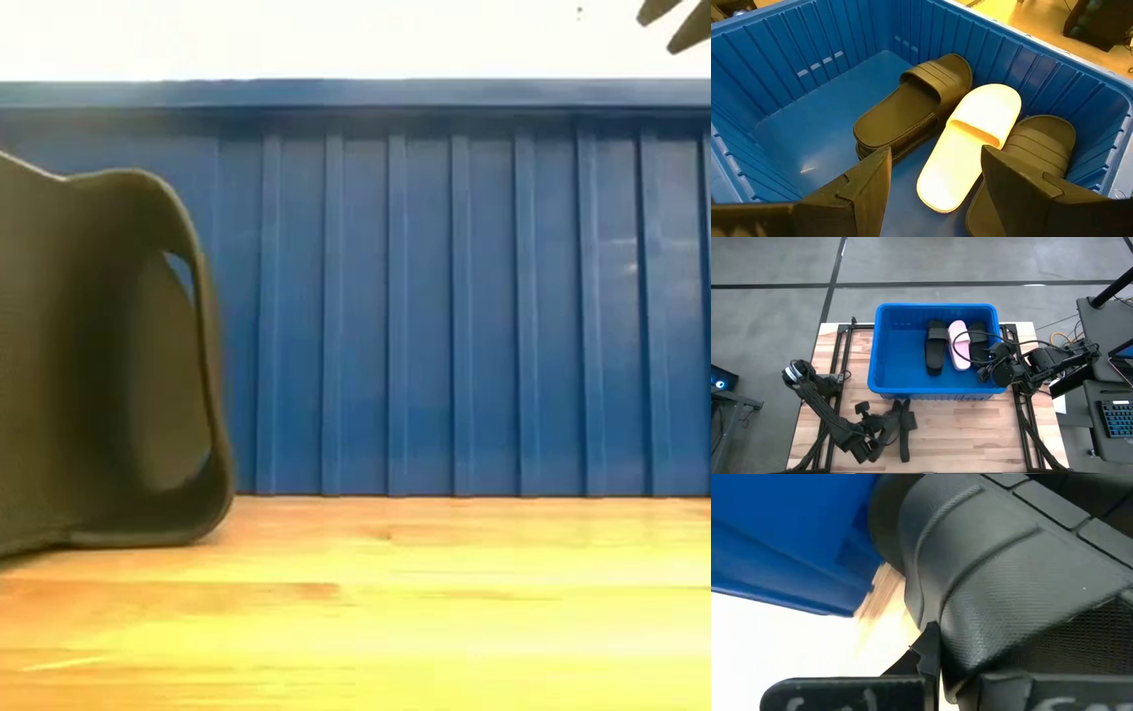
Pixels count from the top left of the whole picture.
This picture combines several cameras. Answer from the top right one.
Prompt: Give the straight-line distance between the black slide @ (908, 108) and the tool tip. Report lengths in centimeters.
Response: 27.8cm

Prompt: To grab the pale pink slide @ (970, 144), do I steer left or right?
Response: right

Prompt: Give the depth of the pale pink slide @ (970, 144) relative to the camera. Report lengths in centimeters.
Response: 35.0cm

